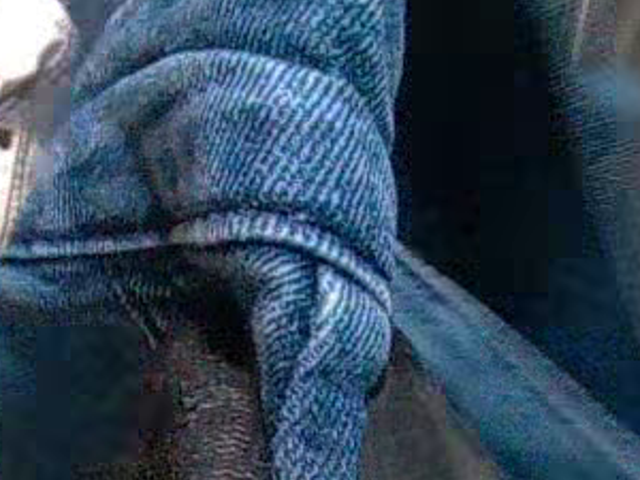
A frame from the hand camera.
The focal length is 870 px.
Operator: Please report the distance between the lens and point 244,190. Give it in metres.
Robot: 0.076 metres.
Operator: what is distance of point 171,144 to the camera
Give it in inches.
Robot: 3.3 inches.
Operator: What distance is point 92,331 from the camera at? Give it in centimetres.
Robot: 9.9 centimetres.
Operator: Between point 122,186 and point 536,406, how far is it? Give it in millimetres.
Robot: 56 millimetres.
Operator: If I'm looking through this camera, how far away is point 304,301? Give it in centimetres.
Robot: 7.1 centimetres.
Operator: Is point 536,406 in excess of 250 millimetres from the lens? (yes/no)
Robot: No.
